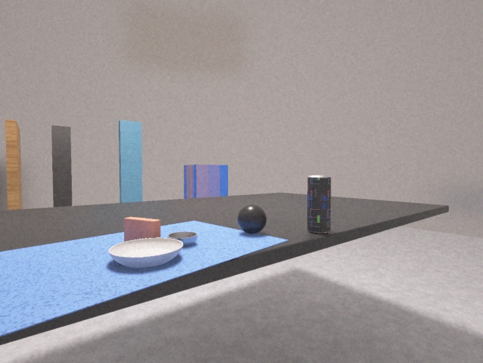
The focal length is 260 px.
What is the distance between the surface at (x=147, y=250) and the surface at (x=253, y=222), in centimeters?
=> 22.3
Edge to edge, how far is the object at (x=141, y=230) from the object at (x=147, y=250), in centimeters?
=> 0.7
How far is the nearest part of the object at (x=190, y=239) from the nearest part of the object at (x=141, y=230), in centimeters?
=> 1.2
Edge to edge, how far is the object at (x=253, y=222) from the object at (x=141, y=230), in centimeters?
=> 17.2
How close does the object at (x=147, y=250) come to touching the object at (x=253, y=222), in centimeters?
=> 16.3
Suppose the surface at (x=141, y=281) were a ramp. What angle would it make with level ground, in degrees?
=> 0
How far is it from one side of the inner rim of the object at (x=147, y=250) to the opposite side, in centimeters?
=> 10.8
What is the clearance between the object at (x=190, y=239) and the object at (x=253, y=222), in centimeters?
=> 10.5
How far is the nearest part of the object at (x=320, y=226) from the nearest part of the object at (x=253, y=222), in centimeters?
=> 10.0
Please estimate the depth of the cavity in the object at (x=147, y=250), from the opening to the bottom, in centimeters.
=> 1.6
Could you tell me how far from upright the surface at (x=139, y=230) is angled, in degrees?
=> 0
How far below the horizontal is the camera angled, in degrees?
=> 2
